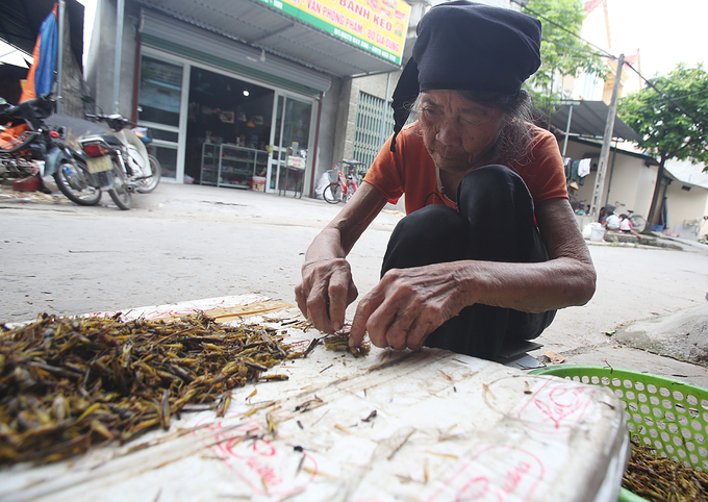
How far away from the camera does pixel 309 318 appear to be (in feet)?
3.92

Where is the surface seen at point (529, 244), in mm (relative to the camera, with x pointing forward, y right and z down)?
(1225, 542, -21)

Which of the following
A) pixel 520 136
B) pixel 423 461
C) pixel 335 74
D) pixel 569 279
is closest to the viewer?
pixel 423 461

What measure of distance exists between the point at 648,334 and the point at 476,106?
6.80 feet

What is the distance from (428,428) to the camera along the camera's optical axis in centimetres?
68

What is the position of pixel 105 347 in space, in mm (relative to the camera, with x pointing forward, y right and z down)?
(781, -489, 190)

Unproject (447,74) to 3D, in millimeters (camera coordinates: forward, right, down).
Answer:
(1210, 284, -539)

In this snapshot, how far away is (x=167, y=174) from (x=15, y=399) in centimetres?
923

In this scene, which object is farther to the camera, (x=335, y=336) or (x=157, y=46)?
(x=157, y=46)

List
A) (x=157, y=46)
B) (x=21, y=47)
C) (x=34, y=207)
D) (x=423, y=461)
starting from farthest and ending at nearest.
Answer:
(x=21, y=47), (x=157, y=46), (x=34, y=207), (x=423, y=461)

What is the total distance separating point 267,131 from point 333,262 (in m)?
10.5

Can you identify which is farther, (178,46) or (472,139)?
(178,46)

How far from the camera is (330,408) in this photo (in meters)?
0.73

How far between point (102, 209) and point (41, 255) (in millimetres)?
2509

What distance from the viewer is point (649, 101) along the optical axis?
52.3ft

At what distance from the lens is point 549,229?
1.31m

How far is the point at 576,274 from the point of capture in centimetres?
112

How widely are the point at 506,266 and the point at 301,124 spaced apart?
10439 millimetres

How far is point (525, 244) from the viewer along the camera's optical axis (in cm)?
122

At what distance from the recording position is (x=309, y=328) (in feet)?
4.17

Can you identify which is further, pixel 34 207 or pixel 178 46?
pixel 178 46

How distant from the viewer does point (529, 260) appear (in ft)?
4.06

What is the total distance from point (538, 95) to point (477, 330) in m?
12.7
